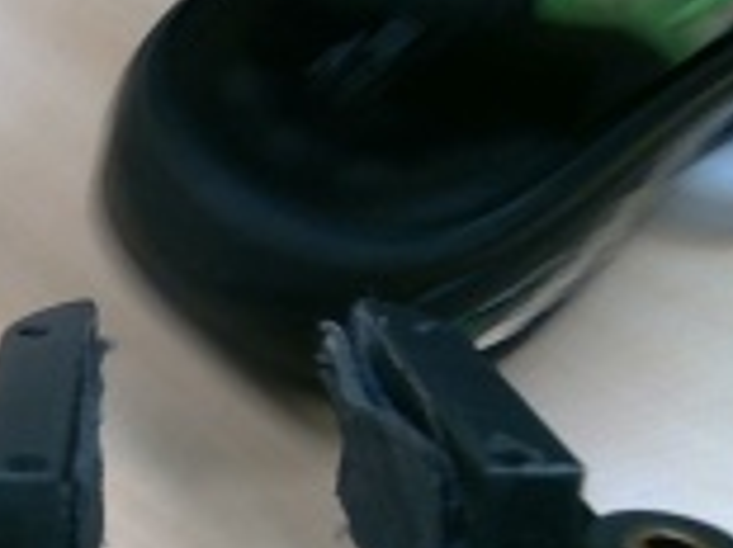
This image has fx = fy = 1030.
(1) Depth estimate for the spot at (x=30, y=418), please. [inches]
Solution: Close to 3.0 in.
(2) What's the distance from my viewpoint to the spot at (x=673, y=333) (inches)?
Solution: The depth is 7.1 in.
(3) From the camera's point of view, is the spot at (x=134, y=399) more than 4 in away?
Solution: Yes.
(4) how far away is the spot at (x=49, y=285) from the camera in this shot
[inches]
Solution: That's 6.6 in.
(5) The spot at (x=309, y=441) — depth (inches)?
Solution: About 6.3 in.
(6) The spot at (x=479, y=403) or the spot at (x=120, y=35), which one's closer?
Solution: The spot at (x=479, y=403).
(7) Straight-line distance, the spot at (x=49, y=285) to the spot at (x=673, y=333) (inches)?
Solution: Estimated: 4.0 in.
